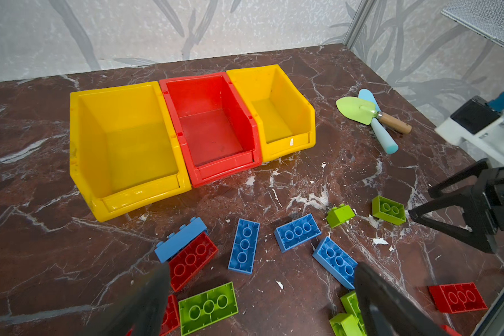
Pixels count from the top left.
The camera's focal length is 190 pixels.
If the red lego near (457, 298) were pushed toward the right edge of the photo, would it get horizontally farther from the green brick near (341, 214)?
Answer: yes
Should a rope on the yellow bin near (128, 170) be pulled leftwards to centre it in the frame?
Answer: no
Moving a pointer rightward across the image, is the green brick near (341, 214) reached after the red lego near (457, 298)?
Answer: no
